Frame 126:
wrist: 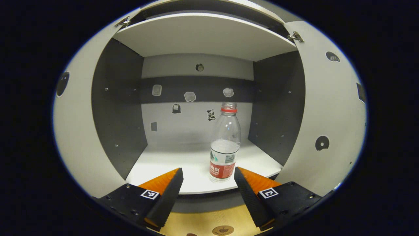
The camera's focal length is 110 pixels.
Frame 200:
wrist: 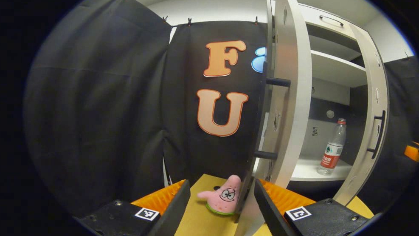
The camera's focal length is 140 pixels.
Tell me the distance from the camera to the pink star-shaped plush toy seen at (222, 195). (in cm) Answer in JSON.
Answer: {"result_cm": 49.1}
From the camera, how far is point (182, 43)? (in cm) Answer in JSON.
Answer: {"result_cm": 87.8}
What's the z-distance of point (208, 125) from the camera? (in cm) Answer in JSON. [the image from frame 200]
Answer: {"result_cm": 85.8}
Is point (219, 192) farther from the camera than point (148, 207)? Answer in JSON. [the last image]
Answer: {"result": true}
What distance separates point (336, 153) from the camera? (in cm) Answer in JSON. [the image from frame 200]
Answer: {"result_cm": 28.5}
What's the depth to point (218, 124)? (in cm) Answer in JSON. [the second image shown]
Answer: {"result_cm": 83.8}
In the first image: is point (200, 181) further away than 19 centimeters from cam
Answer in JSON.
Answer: {"result": true}
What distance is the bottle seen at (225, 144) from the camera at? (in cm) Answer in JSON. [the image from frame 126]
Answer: {"result_cm": 20.1}
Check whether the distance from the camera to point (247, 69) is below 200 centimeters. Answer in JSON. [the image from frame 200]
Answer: {"result": true}
